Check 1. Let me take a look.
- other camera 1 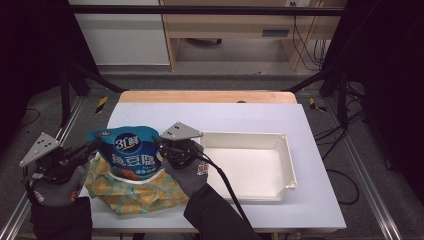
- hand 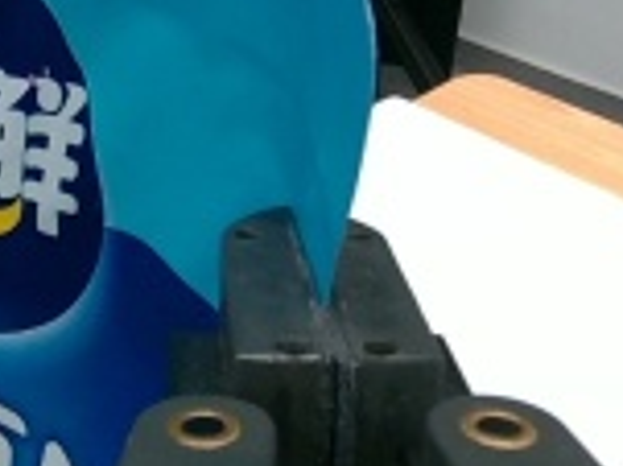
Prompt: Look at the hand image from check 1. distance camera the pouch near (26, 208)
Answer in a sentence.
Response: The camera is separated from the pouch near (26, 208) by 6.3 inches.

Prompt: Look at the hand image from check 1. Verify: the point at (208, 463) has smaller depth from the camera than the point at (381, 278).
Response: yep

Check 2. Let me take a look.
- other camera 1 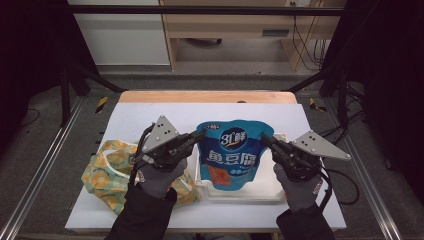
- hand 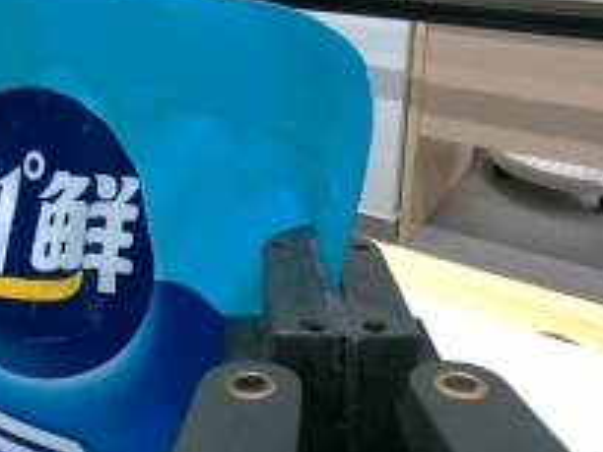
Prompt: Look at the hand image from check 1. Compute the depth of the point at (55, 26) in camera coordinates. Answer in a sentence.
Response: Seen from the camera, the point at (55, 26) lies at a depth of 5.8 inches.

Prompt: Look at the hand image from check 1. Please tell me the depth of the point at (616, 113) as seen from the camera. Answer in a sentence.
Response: The point at (616, 113) lies at roughly 64.5 inches from the camera.

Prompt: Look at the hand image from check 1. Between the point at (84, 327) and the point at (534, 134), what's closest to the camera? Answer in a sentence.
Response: Between the point at (84, 327) and the point at (534, 134), the lens is nearest to the point at (84, 327).

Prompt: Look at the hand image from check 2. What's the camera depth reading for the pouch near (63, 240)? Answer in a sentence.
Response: The range from the camera to the pouch near (63, 240) is 6.2 inches.

